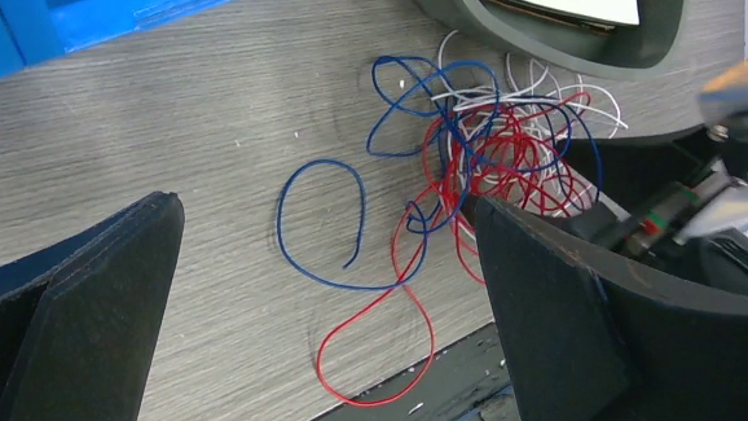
Query: What's the spacing between the jaw tips and the grey tray located at (632,52)? Report lengths in m.
Result: 0.338
